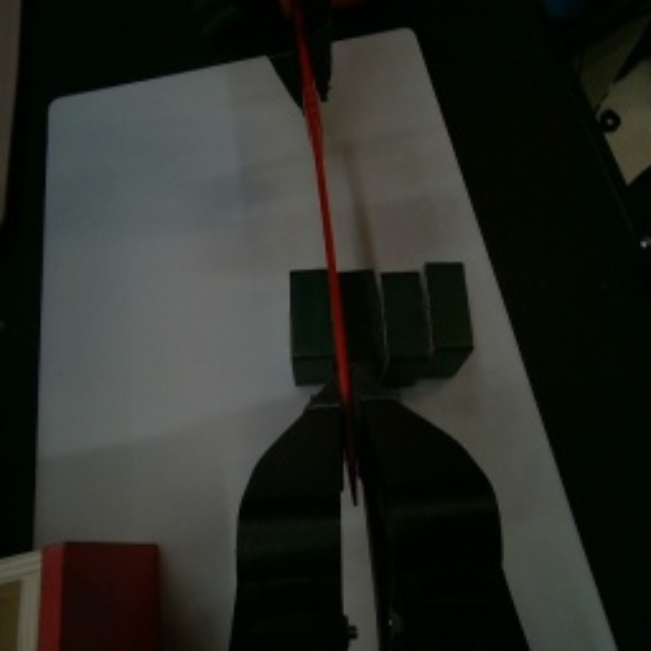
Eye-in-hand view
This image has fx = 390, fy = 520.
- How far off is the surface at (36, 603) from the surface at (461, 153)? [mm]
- 254 mm
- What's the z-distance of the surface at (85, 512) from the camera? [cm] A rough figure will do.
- 18 cm
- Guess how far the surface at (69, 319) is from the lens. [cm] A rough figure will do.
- 21 cm
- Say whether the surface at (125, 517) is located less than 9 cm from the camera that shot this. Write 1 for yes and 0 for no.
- 0
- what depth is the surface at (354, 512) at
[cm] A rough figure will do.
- 18 cm
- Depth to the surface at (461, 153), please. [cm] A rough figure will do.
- 24 cm
